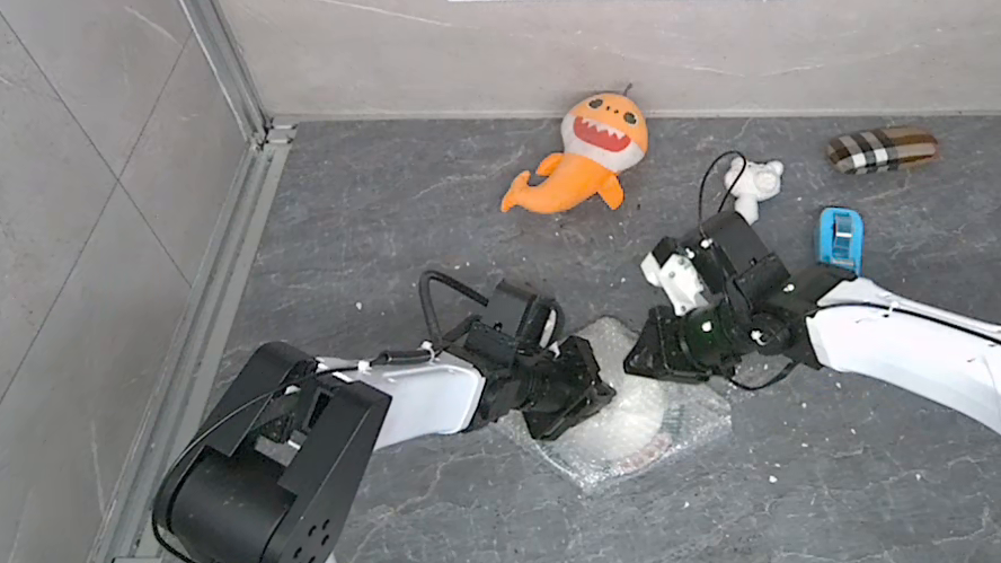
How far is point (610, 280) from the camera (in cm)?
105.0
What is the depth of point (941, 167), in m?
1.173
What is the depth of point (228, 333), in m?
1.028
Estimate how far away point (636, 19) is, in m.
1.128
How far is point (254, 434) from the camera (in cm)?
49.5
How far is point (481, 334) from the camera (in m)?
0.771
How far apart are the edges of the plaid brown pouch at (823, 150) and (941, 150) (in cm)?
16.3
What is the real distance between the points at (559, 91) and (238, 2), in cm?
45.3
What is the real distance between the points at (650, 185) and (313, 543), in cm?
74.2
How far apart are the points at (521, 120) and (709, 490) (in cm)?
60.4
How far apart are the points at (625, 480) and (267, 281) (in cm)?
53.2
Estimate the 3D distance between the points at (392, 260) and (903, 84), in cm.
78.0
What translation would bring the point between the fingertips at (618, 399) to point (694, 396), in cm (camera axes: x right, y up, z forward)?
8.5, 0.6, -0.9
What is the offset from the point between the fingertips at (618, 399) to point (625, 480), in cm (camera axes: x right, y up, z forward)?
0.6, -6.9, -6.0
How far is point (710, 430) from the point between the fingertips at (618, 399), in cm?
10.8
